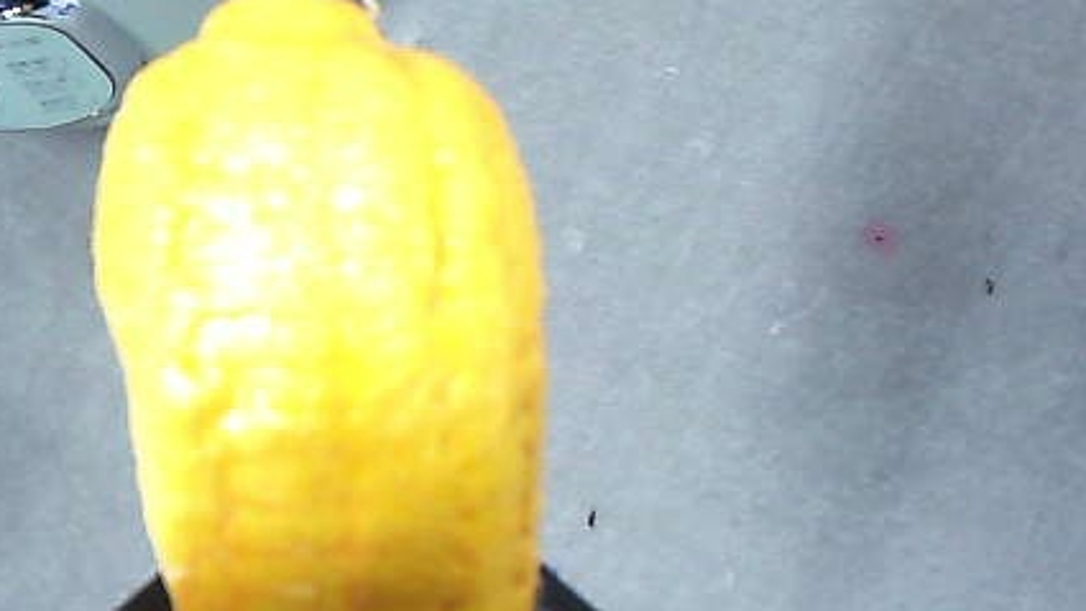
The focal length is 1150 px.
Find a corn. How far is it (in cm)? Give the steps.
Pixel: (328, 525)
Endpoints: (142, 490), (540, 477)
Size in the image = √((540 - 142)² + (490 - 477)²) = 398 px
Actual size ≈ 3.6 cm
Depth = focal length · actual size / size in the image = 1150 · 3.6 / 398 = 10.4 cm
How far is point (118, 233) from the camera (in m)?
0.099
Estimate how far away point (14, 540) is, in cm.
41.9
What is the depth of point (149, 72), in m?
0.104
